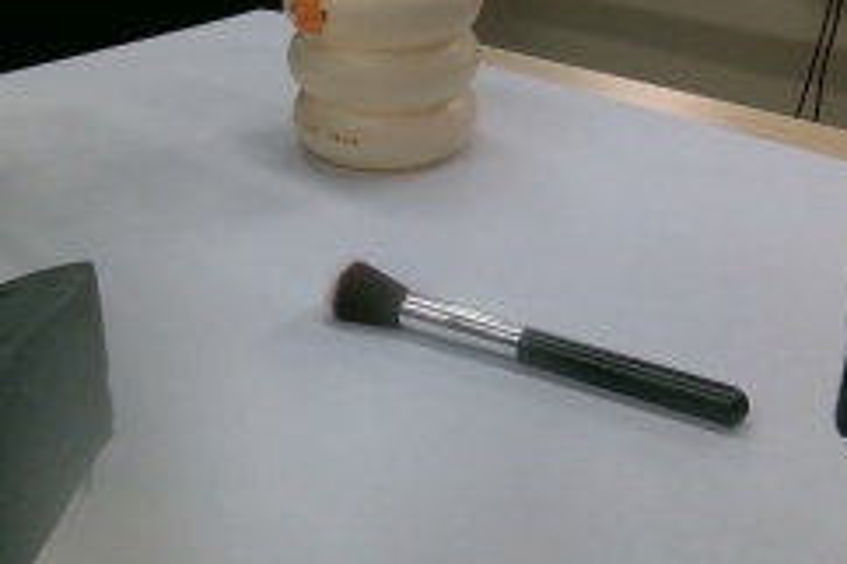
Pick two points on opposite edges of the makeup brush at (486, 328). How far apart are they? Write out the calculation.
True span ≈ 14.3 cm
Opposite edges: (339, 288), (747, 400)
Apparent span = √((747 − 339)² + (400 − 288)²) = 423 px
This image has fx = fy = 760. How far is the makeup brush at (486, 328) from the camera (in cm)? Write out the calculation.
Depth = focal length × true span ÷ apparent span = 760 × 14.3 ÷ 423 = 25.7 cm
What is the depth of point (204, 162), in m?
0.414
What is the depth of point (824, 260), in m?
0.318
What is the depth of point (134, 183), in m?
0.393
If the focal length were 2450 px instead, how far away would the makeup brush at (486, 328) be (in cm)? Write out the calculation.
Depth = focal length × true span ÷ apparent span = 2450 × 14.3 ÷ 423 = 82.8 cm
